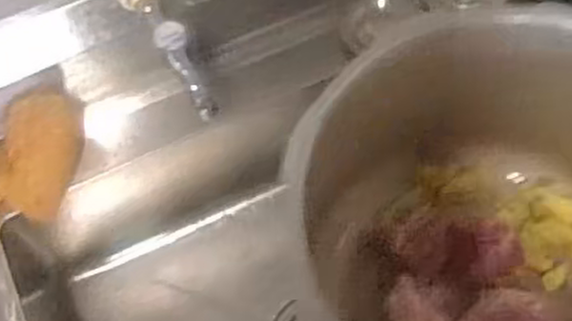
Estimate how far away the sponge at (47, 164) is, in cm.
76.2
